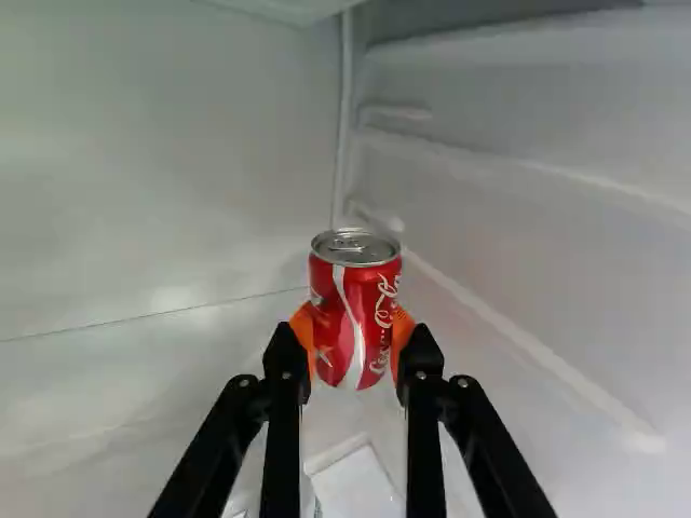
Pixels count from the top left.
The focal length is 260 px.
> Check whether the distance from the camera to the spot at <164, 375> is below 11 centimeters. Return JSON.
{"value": false}
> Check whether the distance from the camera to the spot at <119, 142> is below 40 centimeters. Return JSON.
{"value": true}
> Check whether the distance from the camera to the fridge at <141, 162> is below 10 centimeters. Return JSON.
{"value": false}
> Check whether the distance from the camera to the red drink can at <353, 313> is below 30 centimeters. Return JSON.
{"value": true}
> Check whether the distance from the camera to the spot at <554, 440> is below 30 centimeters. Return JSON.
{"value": true}
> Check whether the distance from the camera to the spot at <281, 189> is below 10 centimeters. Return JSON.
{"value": false}
